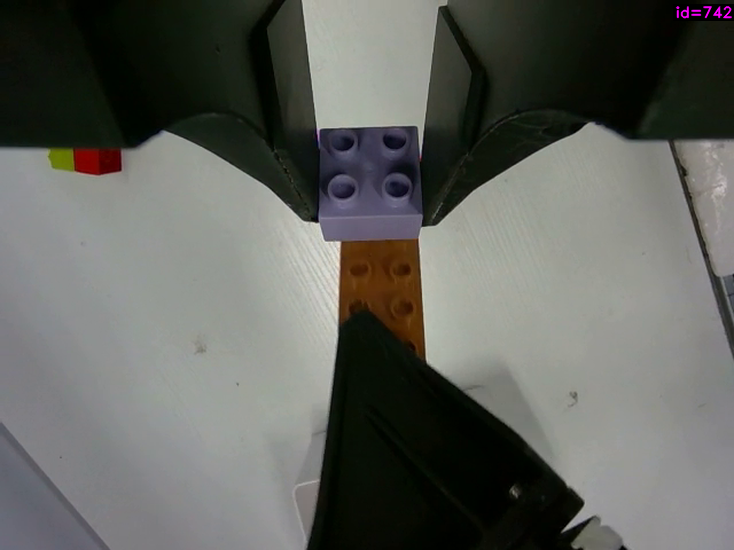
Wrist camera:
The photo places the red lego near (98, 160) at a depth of 34.9 cm.
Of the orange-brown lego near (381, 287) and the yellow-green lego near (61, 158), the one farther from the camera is the yellow-green lego.
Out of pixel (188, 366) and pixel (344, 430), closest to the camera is pixel (344, 430).
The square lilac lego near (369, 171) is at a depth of 13.3 cm.
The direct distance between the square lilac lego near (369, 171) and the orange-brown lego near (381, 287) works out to 5.0 cm.
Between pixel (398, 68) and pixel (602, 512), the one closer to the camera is pixel (398, 68).
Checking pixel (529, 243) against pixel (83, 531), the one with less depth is pixel (529, 243).
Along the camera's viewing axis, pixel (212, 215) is 38.8 cm out.
